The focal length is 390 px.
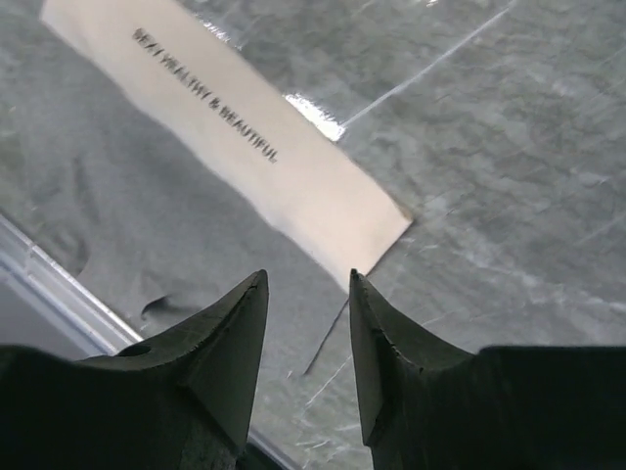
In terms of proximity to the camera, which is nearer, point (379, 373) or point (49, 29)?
point (379, 373)

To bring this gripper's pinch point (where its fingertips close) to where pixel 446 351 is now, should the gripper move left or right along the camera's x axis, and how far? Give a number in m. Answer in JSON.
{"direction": "right", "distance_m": 0.030}

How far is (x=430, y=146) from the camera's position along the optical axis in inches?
8.62

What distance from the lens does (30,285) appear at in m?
0.435

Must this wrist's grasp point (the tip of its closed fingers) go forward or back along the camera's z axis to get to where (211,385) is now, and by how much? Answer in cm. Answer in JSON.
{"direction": "back", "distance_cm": 7.2}

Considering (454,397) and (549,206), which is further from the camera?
(549,206)

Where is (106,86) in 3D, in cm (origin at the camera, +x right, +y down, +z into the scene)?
(-16.2, -11.1, 28.8)

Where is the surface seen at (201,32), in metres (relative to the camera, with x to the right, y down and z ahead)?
(-0.076, -0.128, 0.244)

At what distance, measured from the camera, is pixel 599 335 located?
224mm

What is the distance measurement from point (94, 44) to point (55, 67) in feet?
0.163

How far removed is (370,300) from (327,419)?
0.269m

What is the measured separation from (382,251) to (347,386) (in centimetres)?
12.9

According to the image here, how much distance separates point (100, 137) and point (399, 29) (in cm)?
24.8

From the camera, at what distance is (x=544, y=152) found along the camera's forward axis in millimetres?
199

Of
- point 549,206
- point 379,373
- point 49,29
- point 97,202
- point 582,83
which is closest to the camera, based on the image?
point 379,373

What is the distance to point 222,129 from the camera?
0.265 m

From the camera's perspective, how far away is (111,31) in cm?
26.8

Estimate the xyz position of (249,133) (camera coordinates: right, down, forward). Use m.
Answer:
(-0.047, -0.067, 0.258)

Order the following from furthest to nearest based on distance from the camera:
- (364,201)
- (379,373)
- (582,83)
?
(364,201), (582,83), (379,373)

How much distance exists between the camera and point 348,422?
0.330m

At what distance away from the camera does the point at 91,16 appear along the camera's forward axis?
269 millimetres

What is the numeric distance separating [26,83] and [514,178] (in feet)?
1.248

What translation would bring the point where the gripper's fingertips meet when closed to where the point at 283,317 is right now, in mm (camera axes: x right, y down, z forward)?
(-25, 50, 162)

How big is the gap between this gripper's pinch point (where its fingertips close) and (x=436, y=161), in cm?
11.8

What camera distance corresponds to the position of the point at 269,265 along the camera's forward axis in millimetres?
295

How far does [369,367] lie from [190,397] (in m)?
0.039
